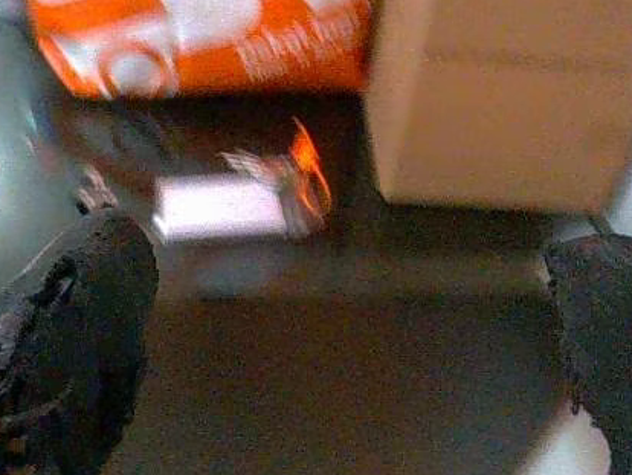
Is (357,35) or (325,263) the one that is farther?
(357,35)

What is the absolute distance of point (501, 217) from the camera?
17.34 inches

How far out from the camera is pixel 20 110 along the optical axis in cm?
49.4

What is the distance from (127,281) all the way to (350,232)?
0.331 meters

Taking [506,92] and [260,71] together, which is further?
[260,71]

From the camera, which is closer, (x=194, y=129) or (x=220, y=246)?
(x=220, y=246)

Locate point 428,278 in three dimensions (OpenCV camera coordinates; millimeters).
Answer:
(71, 25, 398)

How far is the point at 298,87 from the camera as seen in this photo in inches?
20.47

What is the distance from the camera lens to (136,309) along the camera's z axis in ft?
0.304

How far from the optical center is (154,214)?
415mm

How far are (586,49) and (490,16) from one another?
64 millimetres

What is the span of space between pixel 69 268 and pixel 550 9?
0.333 meters

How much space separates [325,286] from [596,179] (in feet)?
0.675

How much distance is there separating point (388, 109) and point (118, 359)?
370mm

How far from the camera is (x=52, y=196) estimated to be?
1.393ft

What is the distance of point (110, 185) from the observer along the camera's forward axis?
0.434 meters

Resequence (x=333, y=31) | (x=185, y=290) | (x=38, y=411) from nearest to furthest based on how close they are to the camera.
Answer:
(x=38, y=411)
(x=185, y=290)
(x=333, y=31)

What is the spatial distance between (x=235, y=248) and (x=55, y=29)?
0.243 m

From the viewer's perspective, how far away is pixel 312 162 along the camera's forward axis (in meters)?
0.458

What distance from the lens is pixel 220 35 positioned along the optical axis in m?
0.468

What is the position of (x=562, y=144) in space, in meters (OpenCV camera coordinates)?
(0.162, -0.062, 0.406)

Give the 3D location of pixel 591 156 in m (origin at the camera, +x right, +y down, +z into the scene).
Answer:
(0.185, -0.055, 0.415)

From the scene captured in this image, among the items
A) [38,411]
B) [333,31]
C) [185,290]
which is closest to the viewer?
[38,411]
